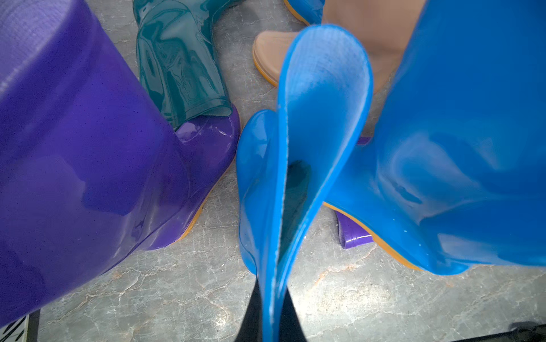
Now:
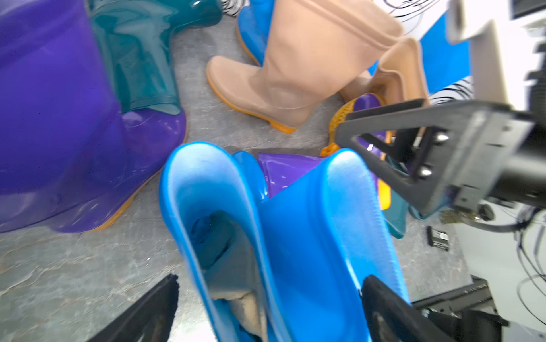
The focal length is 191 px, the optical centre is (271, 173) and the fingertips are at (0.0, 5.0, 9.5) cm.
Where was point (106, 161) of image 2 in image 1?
[174, 178]
